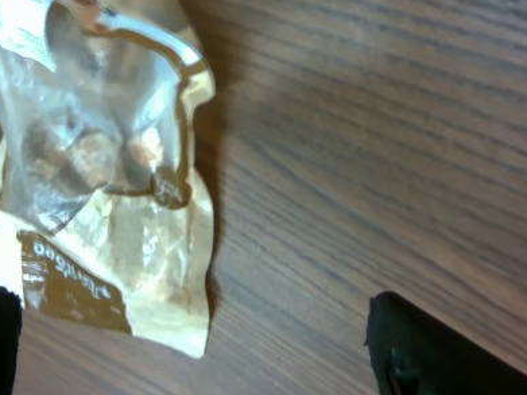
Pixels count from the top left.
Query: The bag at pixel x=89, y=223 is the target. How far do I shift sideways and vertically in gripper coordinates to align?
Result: 5.5 cm left; 4.7 cm down
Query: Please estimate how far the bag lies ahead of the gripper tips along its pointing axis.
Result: 10.4 cm
